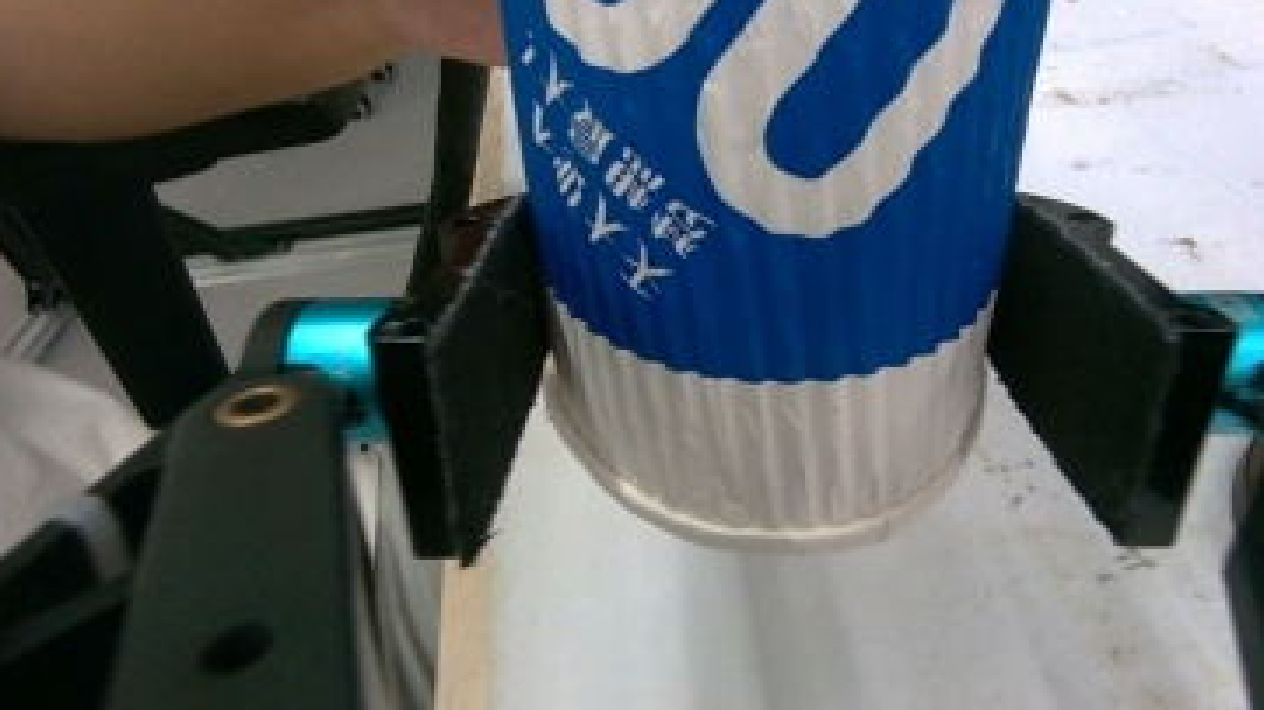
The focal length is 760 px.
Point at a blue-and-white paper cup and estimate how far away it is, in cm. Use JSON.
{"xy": [775, 22], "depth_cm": 7.3}
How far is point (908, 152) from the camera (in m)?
0.081
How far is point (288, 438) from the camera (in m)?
0.066
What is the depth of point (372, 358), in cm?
7.6
